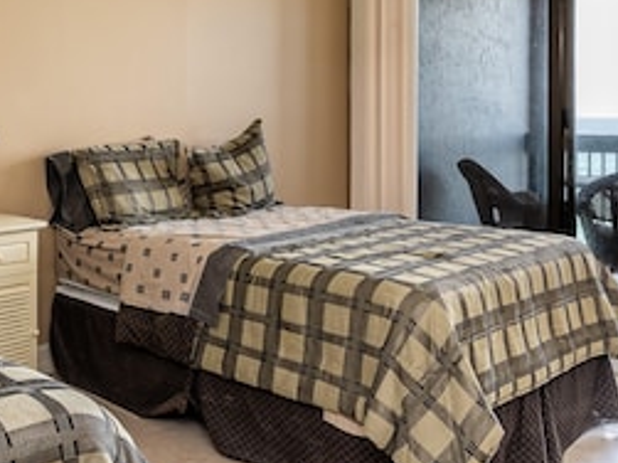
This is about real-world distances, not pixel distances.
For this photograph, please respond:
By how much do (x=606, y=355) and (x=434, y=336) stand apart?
1.18 m

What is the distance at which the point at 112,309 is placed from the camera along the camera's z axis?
3.44 m

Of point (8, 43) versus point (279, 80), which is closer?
point (8, 43)

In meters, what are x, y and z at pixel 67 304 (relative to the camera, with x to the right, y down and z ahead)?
(-1.11, 0.34, 3.62)

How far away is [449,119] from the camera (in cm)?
533

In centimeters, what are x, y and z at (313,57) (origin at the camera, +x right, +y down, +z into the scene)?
(3, -116, 531)

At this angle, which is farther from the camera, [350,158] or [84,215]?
[350,158]

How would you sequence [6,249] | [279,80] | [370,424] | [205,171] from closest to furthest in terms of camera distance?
[370,424] → [6,249] → [205,171] → [279,80]

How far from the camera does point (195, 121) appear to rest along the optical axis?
14.7 feet

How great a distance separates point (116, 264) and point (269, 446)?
3.25ft

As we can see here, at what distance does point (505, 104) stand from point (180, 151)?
2.05 meters

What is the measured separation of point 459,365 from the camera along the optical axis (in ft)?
8.48

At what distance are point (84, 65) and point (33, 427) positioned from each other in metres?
2.62

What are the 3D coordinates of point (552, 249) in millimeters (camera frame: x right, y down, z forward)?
(904, 49, 3362)

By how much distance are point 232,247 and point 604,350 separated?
147 centimetres

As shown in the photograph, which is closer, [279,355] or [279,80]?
[279,355]

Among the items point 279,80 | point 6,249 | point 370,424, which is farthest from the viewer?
point 279,80

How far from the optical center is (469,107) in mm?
5237

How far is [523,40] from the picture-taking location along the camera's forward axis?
493cm

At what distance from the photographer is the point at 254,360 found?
2928 mm

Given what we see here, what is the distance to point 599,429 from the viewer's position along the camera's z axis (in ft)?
11.7

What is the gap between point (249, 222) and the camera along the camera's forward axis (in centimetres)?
377

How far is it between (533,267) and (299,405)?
3.29ft
